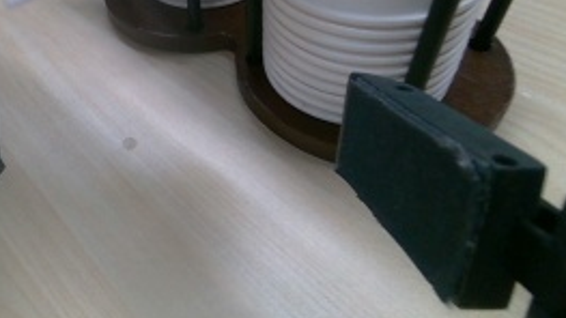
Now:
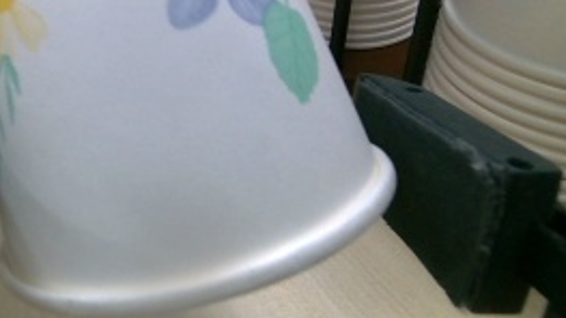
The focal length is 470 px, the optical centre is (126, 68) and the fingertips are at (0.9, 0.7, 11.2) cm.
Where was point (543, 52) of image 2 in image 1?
[336, 2]
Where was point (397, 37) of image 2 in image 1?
out of view
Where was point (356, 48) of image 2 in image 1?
[208, 7]
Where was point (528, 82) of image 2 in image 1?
[334, 27]
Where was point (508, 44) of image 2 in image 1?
out of view
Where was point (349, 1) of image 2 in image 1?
out of view
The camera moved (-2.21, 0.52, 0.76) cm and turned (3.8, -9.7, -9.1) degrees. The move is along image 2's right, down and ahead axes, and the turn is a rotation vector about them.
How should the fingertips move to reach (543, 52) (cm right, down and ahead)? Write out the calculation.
Match in image 1: (336, 2)
Lens distortion: small
Without the rotation = (336, 2) rotated by (-3.8, 9.7, 9.1) degrees = (445, 72)
Parallax in x = 445 - 543 = -98 px
Pixels from centre = 445 - 126 = 319 px
Depth = (focal length * move right - pixels from centre * move ahead) / parallax = (470 * (-2.21) - 319 * 0.76) / (-98) = (-1038.7 - 242.44) / (-98) = -1281.14 / (-98) = 13.1 cm
Right of the camera ~ 11.8 cm
Down from the camera ~ -0.4 cm
From the fingertips = (right, down, depth) - fingertips = (11.8, -0.4, 13.1) - (0.9, 0.7, 11.2) = (10.9, -1.1, 1.9) cm
Is that point where the fingertips would close? no
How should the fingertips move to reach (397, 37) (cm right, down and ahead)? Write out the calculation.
Match in image 1: out of view, so can't triangulate
Depth ~ 21.7 cm
Right of the camera = (x - centre x) * depth / focal length = (397 - 126) * 21.7 / 470 = 12.5 cm
Down from the camera = (y - centre y) * depth / focal length = (37 - 68) * 21.7 / 470 = -1.4 cm
From the fingertips = (right, down, depth) - fingertips = (12.5, -1.4, 21.7) - (0.9, 0.7, 11.2) = (11.6, -2.1, 10.5) cm
Is that point where the fingertips would close? no
